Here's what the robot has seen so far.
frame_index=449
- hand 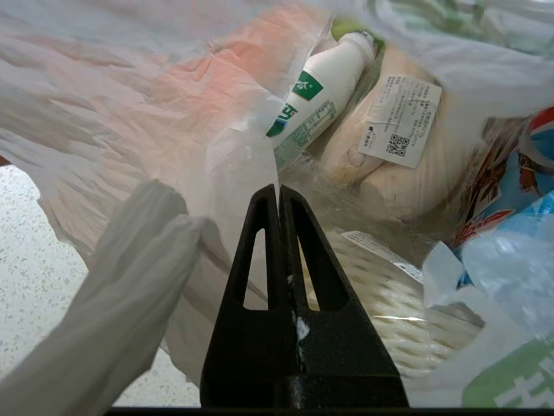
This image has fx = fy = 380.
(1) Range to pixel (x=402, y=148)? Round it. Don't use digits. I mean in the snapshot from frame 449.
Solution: twenty-six centimetres
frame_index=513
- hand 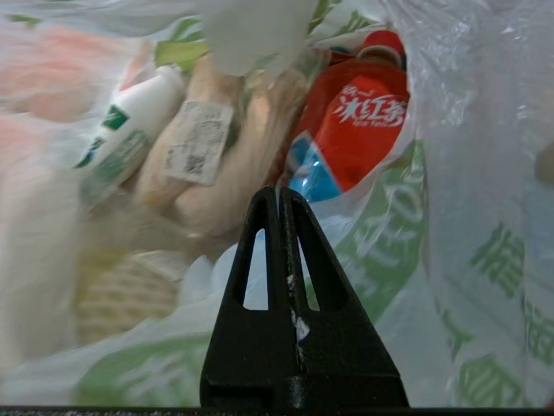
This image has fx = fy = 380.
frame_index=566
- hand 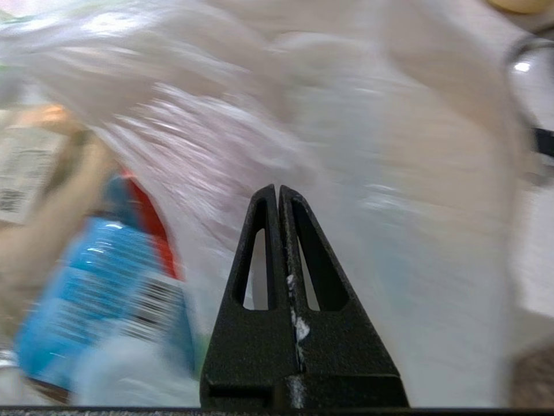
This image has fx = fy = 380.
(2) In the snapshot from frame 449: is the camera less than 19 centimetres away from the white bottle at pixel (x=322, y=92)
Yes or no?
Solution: no
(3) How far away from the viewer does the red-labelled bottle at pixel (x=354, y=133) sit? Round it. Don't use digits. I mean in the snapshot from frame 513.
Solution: twenty-three centimetres
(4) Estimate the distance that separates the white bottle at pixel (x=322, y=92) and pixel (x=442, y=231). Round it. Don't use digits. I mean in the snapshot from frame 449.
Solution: thirteen centimetres
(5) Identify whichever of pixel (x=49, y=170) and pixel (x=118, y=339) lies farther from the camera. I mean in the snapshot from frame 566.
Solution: pixel (x=49, y=170)
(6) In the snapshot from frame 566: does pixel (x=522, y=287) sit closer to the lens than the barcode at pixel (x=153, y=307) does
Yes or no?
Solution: no
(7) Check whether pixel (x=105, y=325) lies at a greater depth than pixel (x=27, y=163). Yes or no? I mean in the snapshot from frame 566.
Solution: no
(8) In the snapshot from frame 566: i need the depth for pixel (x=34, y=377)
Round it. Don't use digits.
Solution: fourteen centimetres
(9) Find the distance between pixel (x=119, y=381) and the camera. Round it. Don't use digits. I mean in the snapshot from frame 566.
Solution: fourteen centimetres
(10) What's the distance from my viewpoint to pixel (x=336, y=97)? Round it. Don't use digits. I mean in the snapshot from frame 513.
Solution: twenty-four centimetres
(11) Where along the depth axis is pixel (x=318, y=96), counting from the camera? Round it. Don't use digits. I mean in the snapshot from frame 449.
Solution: twenty-seven centimetres
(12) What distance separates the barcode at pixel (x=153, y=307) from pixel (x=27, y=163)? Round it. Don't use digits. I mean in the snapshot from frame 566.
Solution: fourteen centimetres
